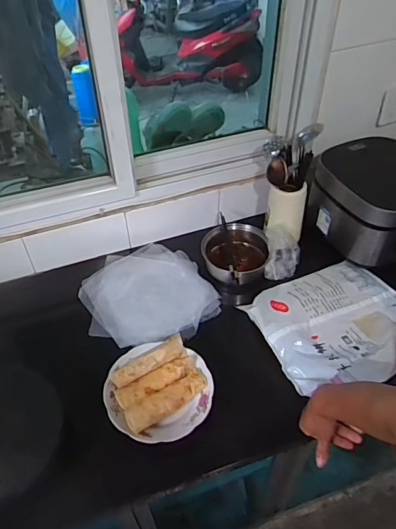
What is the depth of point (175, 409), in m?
0.78
